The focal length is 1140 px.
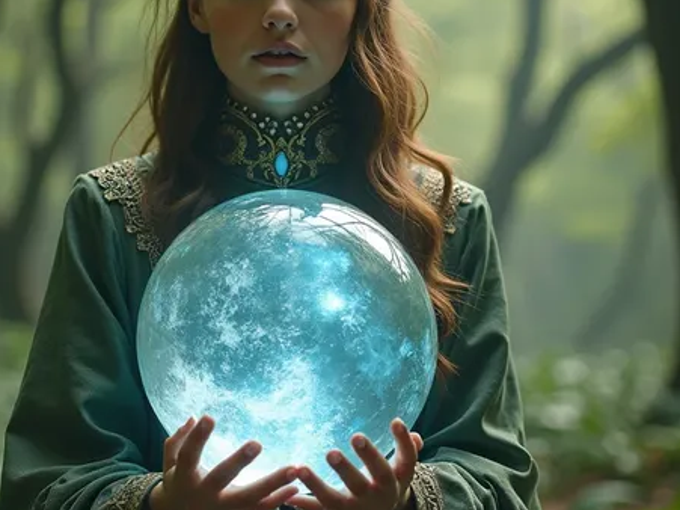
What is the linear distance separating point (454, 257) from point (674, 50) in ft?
12.4

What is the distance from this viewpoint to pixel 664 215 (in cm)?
2526

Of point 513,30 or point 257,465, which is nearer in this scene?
point 257,465

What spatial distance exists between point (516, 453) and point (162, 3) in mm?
1082

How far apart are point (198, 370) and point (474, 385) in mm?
605

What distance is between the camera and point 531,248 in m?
27.6

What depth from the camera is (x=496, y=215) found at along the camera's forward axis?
10071 mm

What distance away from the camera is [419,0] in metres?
18.0

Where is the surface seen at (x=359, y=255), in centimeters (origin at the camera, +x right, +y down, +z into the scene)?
(3, 0, 155)

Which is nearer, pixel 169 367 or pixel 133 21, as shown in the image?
pixel 169 367

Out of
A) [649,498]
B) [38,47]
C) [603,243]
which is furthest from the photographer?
[603,243]

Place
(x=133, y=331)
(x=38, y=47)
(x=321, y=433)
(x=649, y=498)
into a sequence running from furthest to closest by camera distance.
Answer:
(x=38, y=47)
(x=649, y=498)
(x=133, y=331)
(x=321, y=433)

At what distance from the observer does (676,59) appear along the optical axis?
17.8 feet

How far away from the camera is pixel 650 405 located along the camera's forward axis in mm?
6011

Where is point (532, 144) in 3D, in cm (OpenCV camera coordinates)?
(161, -93, 961)

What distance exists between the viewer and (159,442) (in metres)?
1.92

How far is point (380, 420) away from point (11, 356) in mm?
7524

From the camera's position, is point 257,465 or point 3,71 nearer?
point 257,465

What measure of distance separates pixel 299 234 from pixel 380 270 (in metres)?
0.12

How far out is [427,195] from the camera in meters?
2.06

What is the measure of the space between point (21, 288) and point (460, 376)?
9033 mm

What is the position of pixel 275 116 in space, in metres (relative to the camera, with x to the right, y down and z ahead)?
(-0.11, -0.24, 2.00)

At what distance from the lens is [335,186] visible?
2050 millimetres
